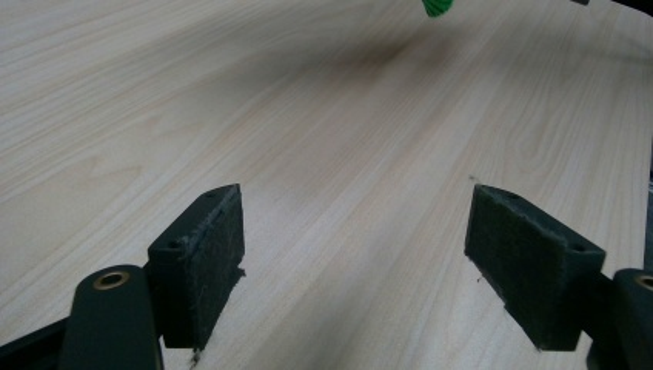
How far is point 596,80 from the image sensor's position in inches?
10.41

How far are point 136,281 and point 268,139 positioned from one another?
133mm

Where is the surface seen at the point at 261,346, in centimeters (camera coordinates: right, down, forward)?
(-2.6, 6.3, 13.0)

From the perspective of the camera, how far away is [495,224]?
0.290 ft

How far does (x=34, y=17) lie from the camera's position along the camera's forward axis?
0.751ft

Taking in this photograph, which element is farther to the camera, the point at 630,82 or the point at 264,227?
the point at 630,82

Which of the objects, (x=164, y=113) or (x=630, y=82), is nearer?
(x=164, y=113)

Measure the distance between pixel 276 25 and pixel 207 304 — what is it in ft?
0.776

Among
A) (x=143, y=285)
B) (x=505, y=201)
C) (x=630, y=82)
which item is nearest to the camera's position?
(x=143, y=285)

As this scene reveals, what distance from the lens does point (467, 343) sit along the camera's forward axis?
139 mm

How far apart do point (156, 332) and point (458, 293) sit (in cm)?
13.3

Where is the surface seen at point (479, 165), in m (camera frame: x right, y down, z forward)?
(0.091, -0.012, 0.198)

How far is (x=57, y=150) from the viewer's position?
171 mm

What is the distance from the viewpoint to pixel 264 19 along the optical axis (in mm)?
261

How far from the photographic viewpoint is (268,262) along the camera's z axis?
150 mm

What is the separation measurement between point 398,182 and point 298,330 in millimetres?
93

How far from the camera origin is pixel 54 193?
15.7 cm

